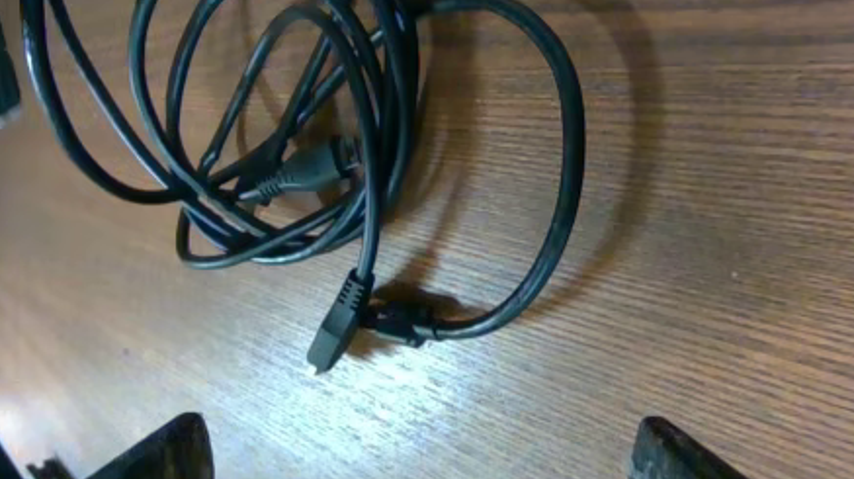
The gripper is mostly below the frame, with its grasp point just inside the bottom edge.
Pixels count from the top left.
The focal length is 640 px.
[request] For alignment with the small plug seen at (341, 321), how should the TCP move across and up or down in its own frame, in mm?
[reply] 29 mm to the left, 54 mm down
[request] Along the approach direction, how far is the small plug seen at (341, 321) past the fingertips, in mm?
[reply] 121 mm
